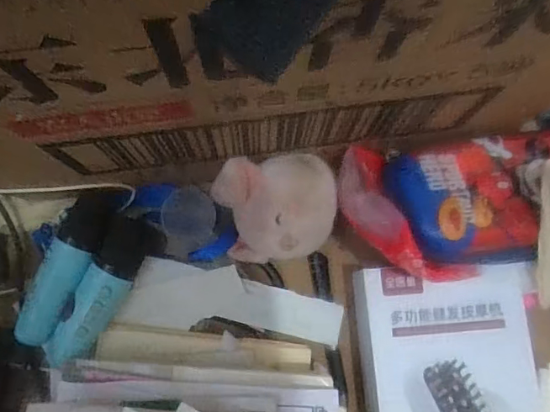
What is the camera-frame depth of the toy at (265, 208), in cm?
39.3
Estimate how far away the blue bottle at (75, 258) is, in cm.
40.3
